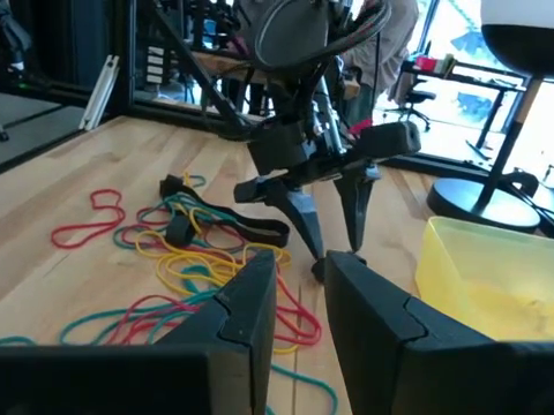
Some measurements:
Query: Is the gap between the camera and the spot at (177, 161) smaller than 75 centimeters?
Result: yep
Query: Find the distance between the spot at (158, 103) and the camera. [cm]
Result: approximately 76.0 centimeters
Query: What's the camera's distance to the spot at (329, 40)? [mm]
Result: approximately 311 millimeters
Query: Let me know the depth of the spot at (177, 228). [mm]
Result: approximately 372 millimeters
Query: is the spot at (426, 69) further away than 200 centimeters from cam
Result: yep
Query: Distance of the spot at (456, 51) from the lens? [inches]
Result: approximately 143.0 inches
